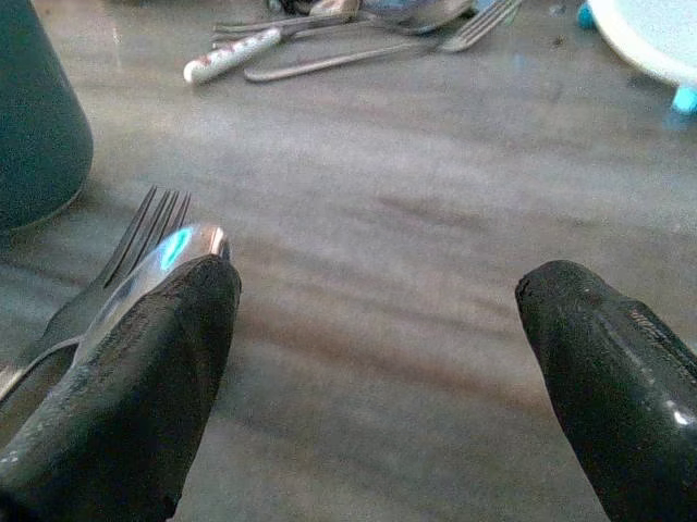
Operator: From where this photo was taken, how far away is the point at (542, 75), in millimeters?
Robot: approximately 259 millimeters
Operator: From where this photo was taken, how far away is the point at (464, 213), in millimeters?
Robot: approximately 177 millimeters
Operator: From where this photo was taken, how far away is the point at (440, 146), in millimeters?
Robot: approximately 211 millimeters
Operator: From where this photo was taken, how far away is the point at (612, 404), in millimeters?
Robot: approximately 66 millimeters
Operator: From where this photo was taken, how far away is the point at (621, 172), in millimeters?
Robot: approximately 194 millimeters
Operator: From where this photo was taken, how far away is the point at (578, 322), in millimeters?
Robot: approximately 75 millimeters
